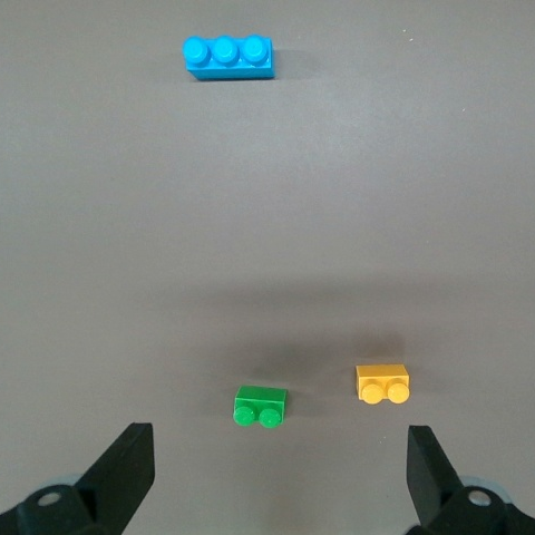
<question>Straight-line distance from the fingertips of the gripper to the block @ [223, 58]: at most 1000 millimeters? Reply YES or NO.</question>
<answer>YES</answer>
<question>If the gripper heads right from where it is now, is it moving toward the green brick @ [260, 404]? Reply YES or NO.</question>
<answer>NO</answer>
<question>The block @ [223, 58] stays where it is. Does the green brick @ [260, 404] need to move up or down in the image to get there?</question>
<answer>up</answer>
